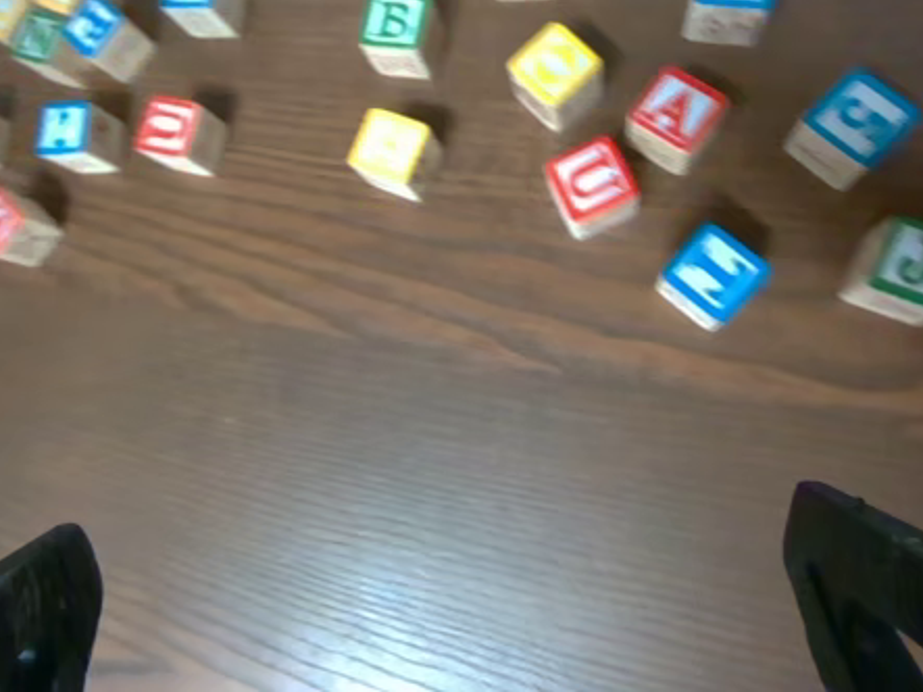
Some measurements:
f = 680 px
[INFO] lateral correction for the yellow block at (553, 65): Right
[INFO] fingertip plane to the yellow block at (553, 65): 24.5 centimetres
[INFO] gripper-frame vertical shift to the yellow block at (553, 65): Up 4.7 centimetres
